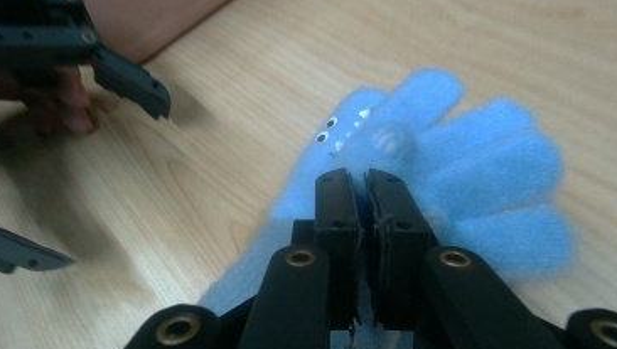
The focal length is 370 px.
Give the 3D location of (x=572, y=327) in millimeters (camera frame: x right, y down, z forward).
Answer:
(41, 24, 54)

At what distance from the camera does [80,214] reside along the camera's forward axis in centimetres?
20.4

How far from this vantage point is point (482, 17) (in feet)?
0.727

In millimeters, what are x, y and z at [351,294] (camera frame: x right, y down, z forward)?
(9, 26, 78)

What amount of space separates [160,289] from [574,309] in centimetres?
17.6

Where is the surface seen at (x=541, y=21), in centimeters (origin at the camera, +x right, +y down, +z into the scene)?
(13.7, -9.0, 21.2)

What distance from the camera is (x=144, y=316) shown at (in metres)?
0.168

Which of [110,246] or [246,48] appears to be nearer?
[110,246]

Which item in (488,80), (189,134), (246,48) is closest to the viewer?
(488,80)

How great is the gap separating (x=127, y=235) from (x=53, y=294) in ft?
0.144

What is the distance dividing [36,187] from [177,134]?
89mm

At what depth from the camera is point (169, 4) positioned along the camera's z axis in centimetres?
24.4

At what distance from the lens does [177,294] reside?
0.170 meters

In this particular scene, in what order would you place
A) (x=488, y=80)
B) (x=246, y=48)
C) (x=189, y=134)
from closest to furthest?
(x=488, y=80) → (x=189, y=134) → (x=246, y=48)

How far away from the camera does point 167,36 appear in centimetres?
25.7

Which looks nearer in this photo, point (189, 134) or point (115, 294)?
point (115, 294)

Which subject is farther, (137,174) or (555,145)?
(137,174)

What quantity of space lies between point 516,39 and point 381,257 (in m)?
0.193

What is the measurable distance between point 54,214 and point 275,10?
0.623ft

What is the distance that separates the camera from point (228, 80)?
0.235 metres

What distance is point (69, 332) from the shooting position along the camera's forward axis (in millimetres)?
171

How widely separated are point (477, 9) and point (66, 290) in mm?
279

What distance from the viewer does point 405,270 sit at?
0.247 ft
